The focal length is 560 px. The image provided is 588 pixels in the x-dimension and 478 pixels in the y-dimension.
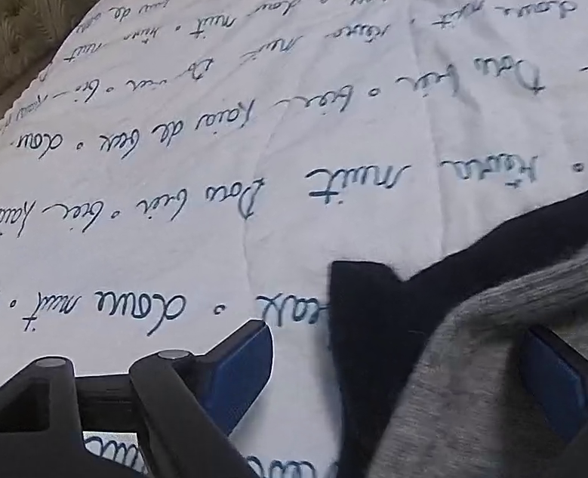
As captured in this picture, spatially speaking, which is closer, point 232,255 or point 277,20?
point 232,255

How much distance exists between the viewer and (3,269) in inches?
11.42

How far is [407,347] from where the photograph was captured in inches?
6.26

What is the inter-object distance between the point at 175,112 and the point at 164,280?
0.138 m

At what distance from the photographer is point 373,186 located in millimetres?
239

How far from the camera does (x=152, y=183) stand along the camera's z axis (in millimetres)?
297

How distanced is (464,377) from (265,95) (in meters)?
0.220

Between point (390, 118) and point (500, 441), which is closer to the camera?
point (500, 441)

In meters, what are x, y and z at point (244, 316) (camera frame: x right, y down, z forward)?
(-0.019, 0.030, 0.216)

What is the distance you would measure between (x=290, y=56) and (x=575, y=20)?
6.78 inches

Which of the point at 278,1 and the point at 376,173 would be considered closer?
the point at 376,173

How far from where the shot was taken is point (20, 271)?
28.4 cm

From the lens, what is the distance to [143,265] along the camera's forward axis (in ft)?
0.836

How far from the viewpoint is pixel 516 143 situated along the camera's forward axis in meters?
0.225

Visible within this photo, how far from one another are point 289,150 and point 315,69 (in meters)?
0.071

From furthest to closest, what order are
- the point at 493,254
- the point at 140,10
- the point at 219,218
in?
the point at 140,10, the point at 219,218, the point at 493,254

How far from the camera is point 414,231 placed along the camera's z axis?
0.216 m

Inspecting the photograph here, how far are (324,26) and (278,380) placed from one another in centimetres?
24.4

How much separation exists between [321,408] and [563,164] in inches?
5.35

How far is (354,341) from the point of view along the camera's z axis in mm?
166

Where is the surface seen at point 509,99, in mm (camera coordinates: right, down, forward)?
(99, -65, 243)

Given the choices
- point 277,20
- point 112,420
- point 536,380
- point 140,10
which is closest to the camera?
point 112,420

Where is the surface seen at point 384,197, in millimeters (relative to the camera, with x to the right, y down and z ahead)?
(38, -17, 233)
